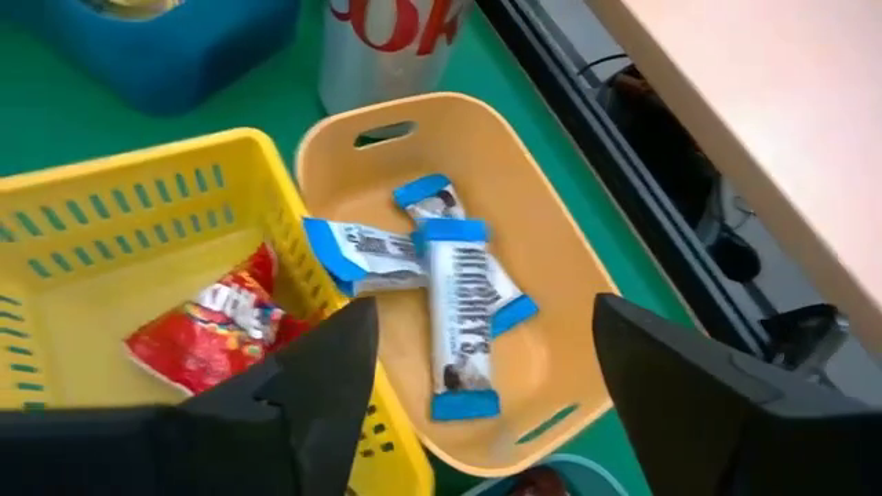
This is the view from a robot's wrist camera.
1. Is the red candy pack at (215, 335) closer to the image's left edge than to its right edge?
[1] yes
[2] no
1
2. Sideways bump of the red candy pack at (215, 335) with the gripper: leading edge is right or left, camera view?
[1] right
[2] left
2
